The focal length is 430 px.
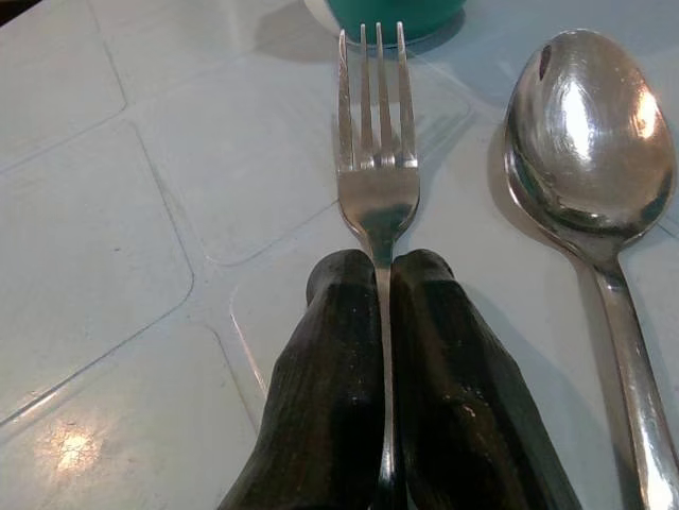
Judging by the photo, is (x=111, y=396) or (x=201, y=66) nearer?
(x=111, y=396)

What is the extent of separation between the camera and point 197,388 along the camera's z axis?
9.5cm

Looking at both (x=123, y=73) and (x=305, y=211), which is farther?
(x=123, y=73)

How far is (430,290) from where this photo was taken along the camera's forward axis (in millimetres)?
83

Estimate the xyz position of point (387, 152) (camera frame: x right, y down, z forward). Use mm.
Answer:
(16, -30, 136)

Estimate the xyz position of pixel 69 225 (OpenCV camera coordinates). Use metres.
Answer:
(-0.081, -0.007, 0.132)

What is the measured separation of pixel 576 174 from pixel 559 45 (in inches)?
1.47

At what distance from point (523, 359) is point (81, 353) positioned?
4.01 inches

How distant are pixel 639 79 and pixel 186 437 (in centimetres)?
13.7

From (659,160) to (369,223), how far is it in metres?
0.072

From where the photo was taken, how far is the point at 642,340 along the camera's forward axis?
8.8 centimetres

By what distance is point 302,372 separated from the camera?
0.065 meters

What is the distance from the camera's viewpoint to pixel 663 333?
0.291 feet

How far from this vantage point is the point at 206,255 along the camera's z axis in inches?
4.64

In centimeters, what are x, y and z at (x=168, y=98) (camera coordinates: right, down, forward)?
(-6.6, -5.9, 16.9)

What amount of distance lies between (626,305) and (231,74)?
156mm

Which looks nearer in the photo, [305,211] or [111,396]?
[111,396]

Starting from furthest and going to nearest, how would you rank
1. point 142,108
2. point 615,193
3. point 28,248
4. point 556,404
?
point 142,108, point 28,248, point 615,193, point 556,404

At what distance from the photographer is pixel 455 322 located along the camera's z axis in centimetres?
7.4

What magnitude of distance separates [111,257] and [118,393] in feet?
0.136

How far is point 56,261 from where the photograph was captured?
0.123m

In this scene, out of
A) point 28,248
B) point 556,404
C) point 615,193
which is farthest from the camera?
point 28,248

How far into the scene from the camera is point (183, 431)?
8.9cm
